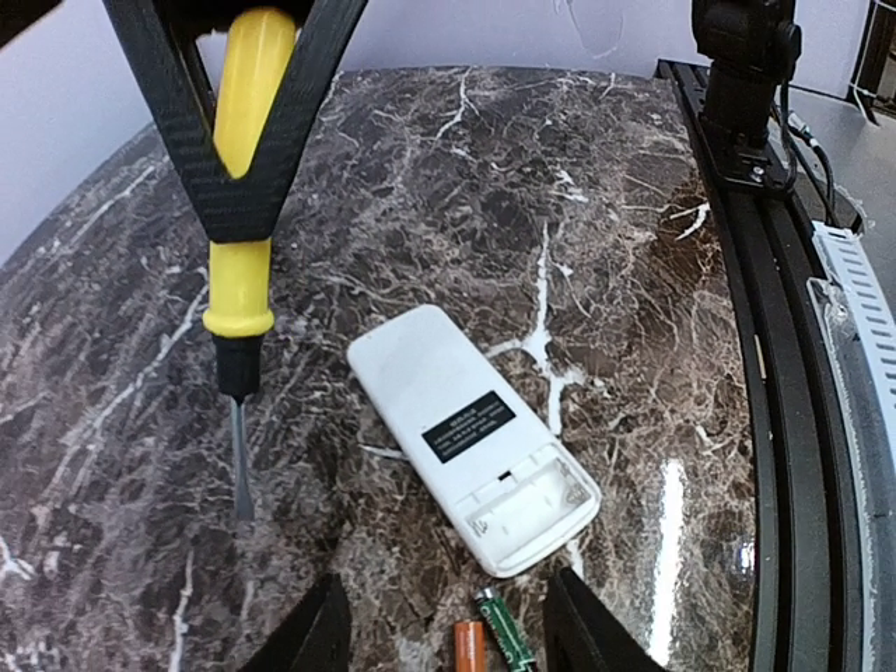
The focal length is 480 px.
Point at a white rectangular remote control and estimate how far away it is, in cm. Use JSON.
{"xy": [501, 476], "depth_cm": 18.0}
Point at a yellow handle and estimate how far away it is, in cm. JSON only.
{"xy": [262, 34], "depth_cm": 8.5}
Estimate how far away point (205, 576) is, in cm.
17.8
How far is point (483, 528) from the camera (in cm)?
17.0
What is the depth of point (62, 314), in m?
0.313
